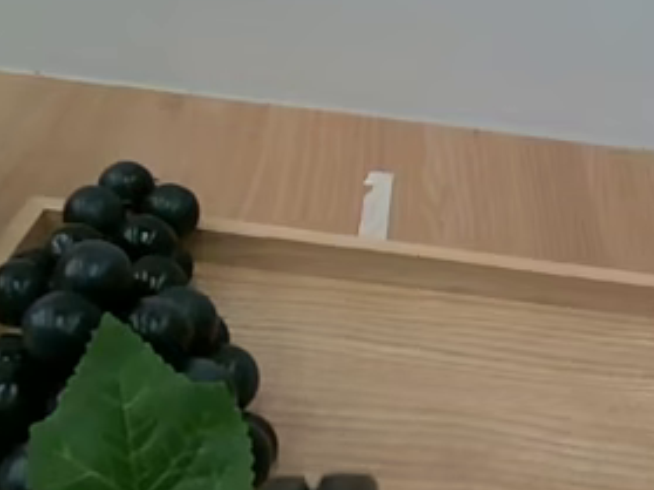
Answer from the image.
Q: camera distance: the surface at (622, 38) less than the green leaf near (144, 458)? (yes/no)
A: no
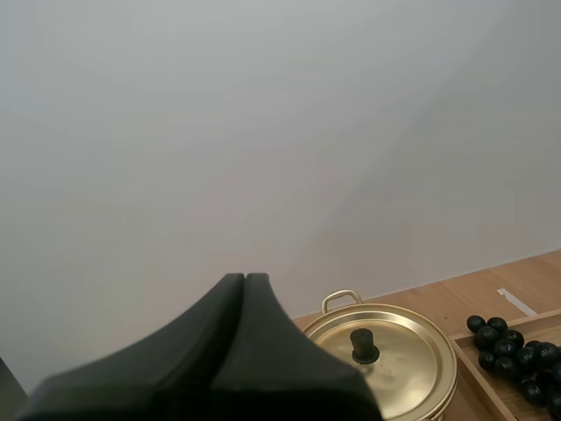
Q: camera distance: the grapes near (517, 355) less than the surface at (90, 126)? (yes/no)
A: yes
